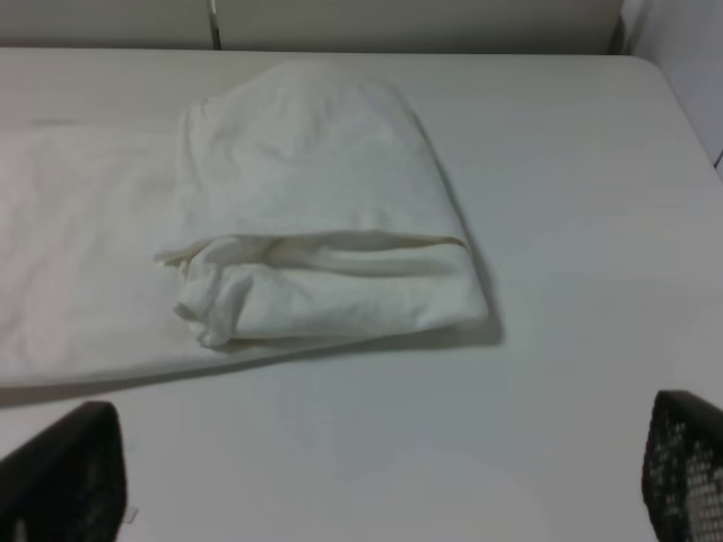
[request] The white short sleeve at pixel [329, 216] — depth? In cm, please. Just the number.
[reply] 48.4
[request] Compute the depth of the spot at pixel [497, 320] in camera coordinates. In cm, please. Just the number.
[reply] 45.1
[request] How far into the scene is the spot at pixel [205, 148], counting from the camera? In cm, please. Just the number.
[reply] 54.6
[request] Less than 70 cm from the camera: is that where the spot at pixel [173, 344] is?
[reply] Yes.
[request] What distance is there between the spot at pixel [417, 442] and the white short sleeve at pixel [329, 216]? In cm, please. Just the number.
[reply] 17.5
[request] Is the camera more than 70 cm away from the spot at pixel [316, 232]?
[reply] No.
